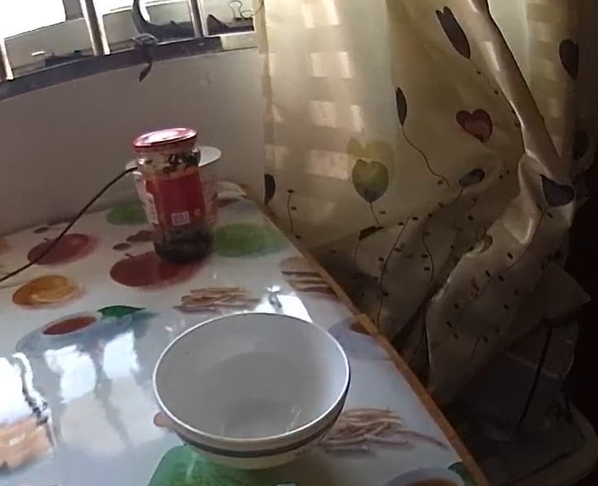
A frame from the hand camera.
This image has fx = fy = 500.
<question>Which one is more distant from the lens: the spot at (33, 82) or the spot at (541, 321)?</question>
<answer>the spot at (541, 321)</answer>
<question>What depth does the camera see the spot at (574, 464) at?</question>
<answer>approximately 66.5 cm</answer>
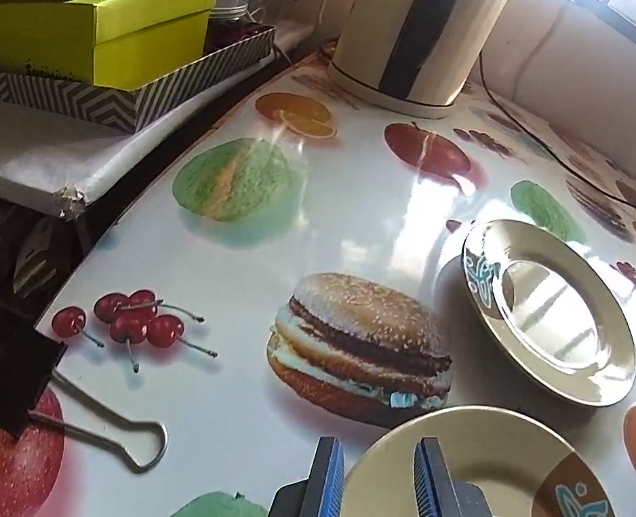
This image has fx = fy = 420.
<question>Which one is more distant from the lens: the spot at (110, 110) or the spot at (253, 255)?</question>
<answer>the spot at (110, 110)</answer>
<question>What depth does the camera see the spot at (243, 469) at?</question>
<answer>approximately 15.1 cm</answer>
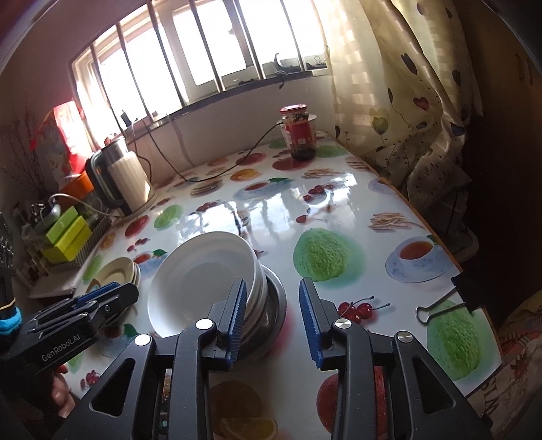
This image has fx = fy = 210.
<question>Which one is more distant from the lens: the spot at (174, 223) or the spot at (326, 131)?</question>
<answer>the spot at (326, 131)</answer>
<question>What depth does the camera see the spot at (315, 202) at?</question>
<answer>approximately 35.0 cm</answer>
